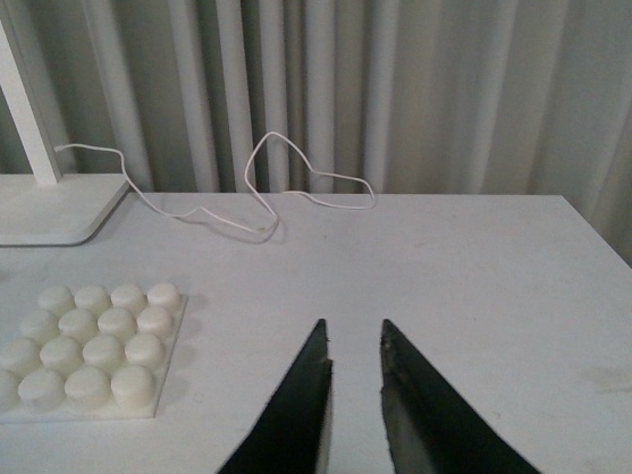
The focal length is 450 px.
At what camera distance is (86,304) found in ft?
1.257

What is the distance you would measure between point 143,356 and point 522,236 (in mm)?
418

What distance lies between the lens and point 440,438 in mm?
66

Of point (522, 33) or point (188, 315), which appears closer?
point (188, 315)

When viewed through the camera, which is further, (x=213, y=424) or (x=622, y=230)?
(x=622, y=230)

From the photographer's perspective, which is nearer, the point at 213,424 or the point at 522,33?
the point at 213,424

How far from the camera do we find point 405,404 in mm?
77

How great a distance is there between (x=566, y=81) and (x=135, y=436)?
62.8 cm

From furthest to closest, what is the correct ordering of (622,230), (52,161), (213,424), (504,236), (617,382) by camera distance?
(622,230), (52,161), (504,236), (617,382), (213,424)

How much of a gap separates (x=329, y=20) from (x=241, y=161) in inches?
8.18

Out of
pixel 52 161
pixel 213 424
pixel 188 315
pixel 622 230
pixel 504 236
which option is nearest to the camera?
pixel 213 424

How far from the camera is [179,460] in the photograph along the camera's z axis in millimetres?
288

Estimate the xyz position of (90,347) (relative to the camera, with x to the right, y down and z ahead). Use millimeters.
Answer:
(-170, 83, 337)

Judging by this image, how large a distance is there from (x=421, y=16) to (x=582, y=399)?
1.444ft

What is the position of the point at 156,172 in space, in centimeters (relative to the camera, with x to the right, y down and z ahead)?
(-23.3, -9.4, 65.0)

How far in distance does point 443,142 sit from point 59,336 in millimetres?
515

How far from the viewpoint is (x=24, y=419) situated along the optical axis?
309 mm

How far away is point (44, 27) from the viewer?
55.0 centimetres

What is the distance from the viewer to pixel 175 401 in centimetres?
32.6

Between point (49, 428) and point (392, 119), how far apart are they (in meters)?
0.493

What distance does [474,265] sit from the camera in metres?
0.468

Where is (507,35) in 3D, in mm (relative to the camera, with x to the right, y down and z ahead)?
(221, -233, 518)

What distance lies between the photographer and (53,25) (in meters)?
0.552
